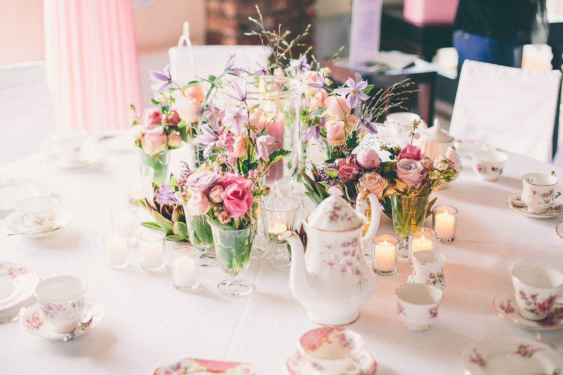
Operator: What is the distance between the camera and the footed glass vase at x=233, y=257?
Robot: roughly 4.7 feet
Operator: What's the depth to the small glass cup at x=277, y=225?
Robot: roughly 4.9 feet
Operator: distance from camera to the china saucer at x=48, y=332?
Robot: roughly 4.3 feet
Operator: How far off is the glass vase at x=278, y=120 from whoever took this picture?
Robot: roughly 5.4 feet
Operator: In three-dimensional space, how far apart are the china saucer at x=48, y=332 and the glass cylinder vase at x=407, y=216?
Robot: roughly 2.3 feet
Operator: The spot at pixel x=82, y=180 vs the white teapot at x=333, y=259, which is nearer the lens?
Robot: the white teapot at x=333, y=259
